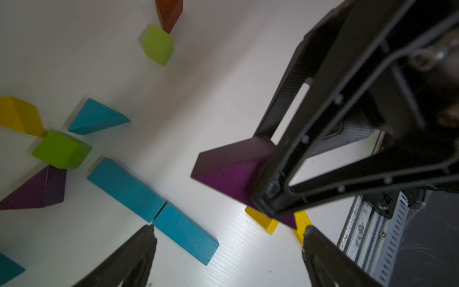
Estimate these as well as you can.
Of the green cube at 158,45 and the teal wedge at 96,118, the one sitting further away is the green cube.
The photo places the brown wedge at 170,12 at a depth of 22.8 cm.
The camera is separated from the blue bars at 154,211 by 20.3 cm.
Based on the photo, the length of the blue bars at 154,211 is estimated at 9.0 cm.
